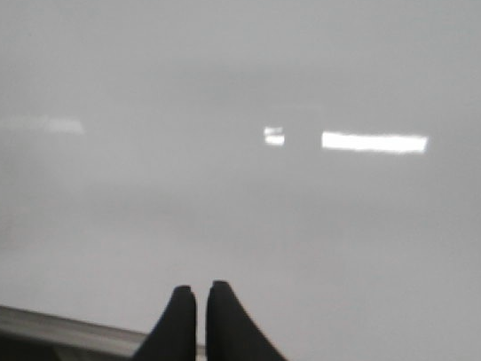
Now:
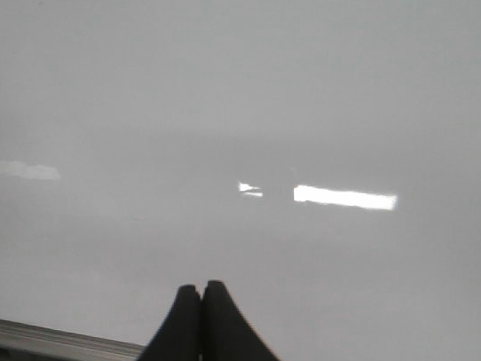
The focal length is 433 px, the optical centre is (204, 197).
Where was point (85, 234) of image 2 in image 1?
[113, 231]
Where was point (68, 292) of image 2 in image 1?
[100, 287]
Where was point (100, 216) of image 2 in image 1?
[128, 213]
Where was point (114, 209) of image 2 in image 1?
[141, 206]
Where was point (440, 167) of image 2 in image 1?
out of view
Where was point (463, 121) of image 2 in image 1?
out of view
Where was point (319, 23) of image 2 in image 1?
out of view
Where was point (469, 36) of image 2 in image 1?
out of view
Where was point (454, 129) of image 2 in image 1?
out of view
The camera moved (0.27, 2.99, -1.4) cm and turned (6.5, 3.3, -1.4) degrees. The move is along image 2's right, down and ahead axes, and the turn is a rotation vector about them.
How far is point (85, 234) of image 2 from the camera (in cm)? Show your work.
In image 1: (113, 231)
Lens distortion: small
With the camera's turn undone = (113, 231) rotated by (-6.5, -3.3, 1.4) degrees = (84, 279)
Shift in y = 279 - 234 = 45 px
Pixels from centre = 279 - 197 = 82 px
Depth = (focal length * move down - pixels from centre * move ahead) / shift = (433 * 2.99 - 82 * (-1.4)) / 45 = (1294.67 - (-114.8)) / 45 = 1409.47 / 45 = 31.3 cm
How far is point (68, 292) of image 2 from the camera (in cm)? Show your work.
In image 1: (100, 287)
Lens distortion: small
With the camera's turn undone = (100, 287) rotated by (-6.5, -3.3, 1.4) degrees = (67, 339)
Shift in y = 339 - 292 = 47 px
Pixels from centre = 339 - 197 = 142 px
Depth = (focal length * move down - pixels from centre * move ahead) / shift = (433 * 2.99 - 142 * (-1.4)) / 47 = (1294.67 - (-198.8)) / 47 = 1493.47 / 47 = 31.8 cm
